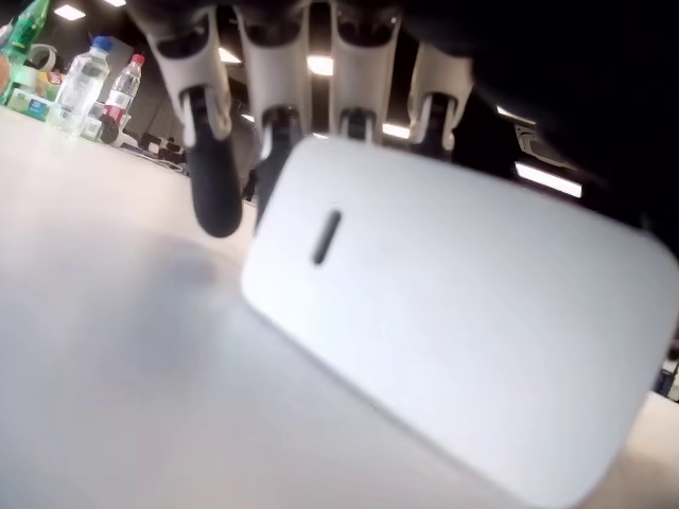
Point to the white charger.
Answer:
(456, 329)

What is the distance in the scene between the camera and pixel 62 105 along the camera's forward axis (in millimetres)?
498

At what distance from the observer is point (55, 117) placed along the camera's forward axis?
0.496 meters
